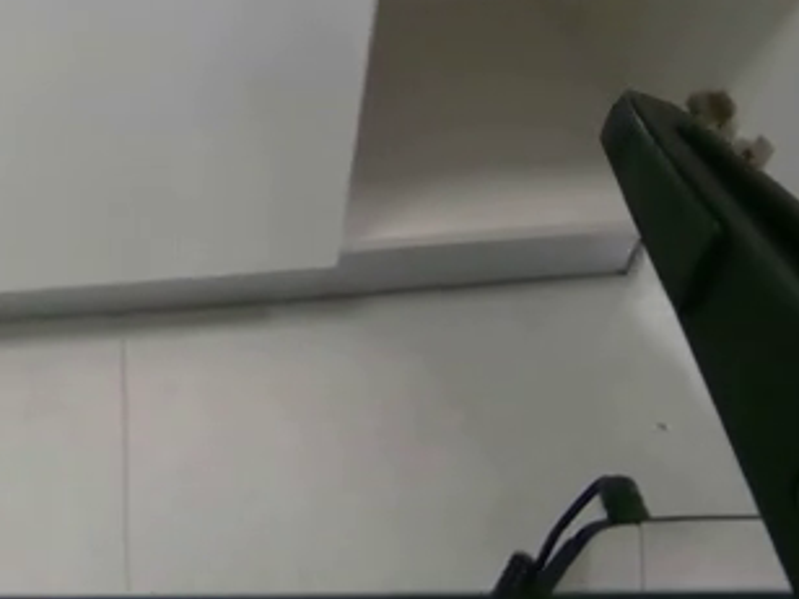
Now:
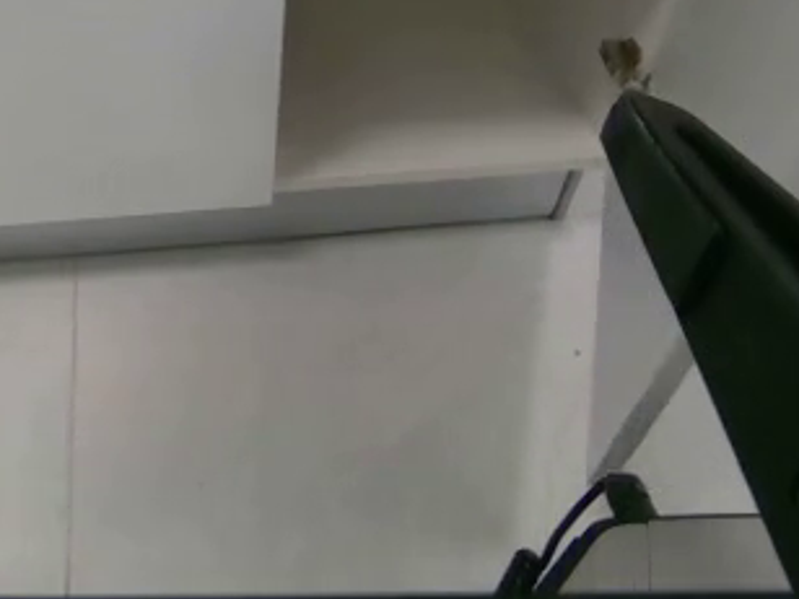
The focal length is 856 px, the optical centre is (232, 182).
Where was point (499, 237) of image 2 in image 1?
[569, 293]
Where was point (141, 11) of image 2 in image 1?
[213, 70]
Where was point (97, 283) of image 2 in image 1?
[147, 344]
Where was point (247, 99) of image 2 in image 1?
[320, 160]
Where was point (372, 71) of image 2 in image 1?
[436, 117]
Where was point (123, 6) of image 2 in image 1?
[194, 65]
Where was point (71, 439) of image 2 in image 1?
[127, 522]
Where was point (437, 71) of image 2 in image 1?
[505, 117]
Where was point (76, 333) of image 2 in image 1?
[127, 400]
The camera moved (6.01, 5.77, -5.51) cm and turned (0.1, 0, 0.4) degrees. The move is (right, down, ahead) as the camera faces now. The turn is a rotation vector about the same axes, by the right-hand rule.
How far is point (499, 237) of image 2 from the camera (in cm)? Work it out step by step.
Match in image 1: (569, 293)
Lens distortion: small
With the camera's turn undone = (569, 293) rotated by (-0.1, 0, -0.4) degrees = (570, 292)
Parallax in x = 570 - 499 = 71 px
Pixels from centre = 570 - 232 = 338 px
Depth = (focal length * move right - pixels from centre * move ahead) / parallax = (856 * 6.01 - 338 * (-5.51)) / 71 = (5144.56 - (-1862.38)) / 71 = 7006.94 / 71 = 98.7 cm
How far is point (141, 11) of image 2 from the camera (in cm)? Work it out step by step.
Match in image 1: (213, 70)
Lens distortion: small
With the camera's turn undone = (213, 70) rotated by (-0.1, 0, -0.4) degrees = (212, 72)
Parallax in x = 212 - 141 = 71 px
Pixels from centre = 212 - 232 = -20 px
Depth = (focal length * move right - pixels from centre * move ahead) / parallax = (856 * 6.01 - (-20) * (-5.51)) / 71 = (5144.56 - 110.2) / 71 = 5034.36 / 71 = 70.9 cm
